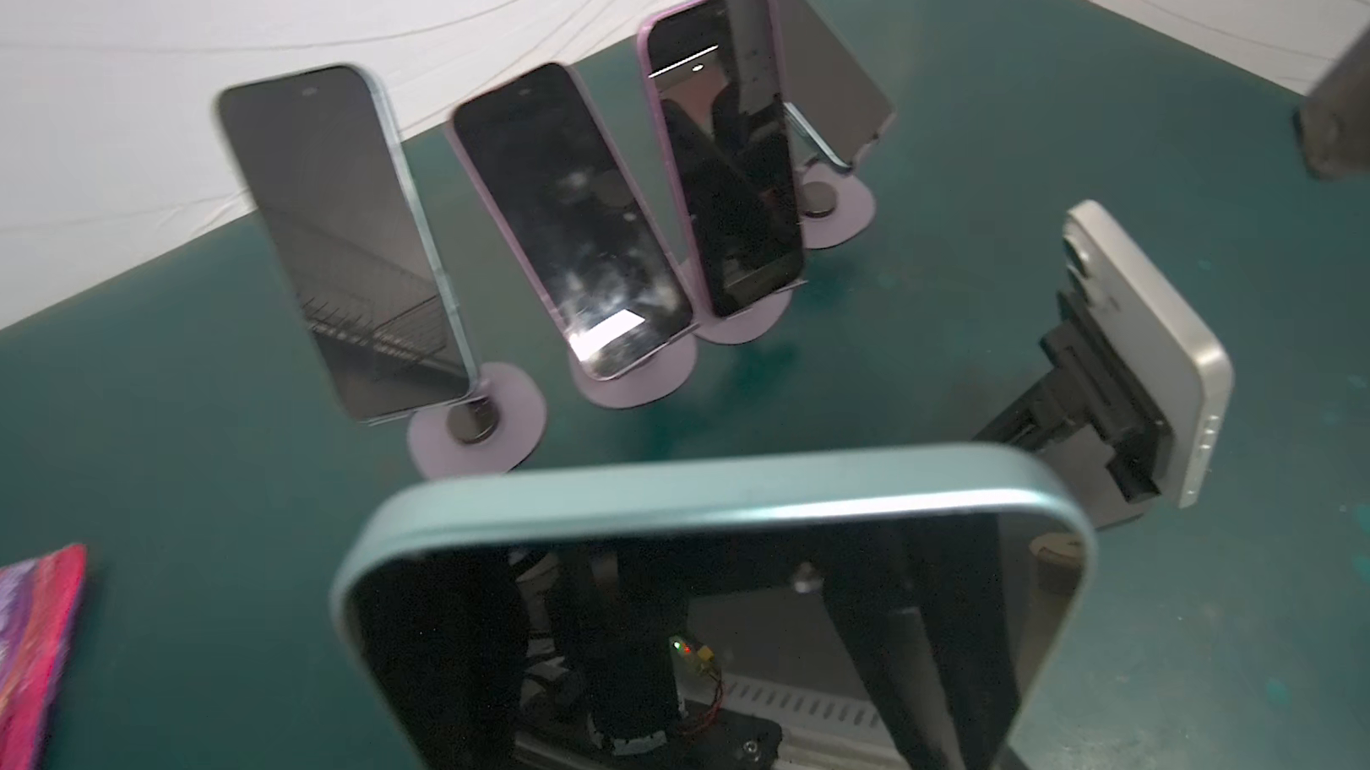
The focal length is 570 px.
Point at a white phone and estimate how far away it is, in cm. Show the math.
Pixel: (1144, 336)
Edges: (1108, 213), (1209, 462)
Apparent size = sqrt((1209 - 1108)^2 + (462 - 213)^2) = 269 px
Real size: about 8.7 cm
Depth = focal length * real size / apparent size = 570 * 8.7 / 269 = 18.4 cm
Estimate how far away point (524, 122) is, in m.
0.286
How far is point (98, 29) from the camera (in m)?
0.373
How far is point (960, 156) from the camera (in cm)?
44.9
